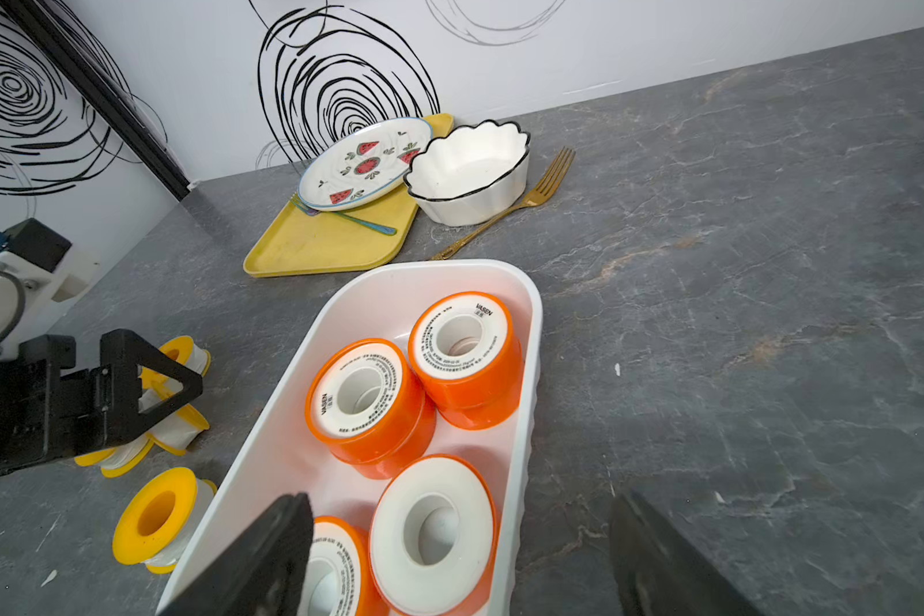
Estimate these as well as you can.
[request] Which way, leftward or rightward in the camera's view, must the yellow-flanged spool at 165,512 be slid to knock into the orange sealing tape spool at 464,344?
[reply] Rightward.
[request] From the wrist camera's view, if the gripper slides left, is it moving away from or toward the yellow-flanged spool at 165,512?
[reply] Toward.
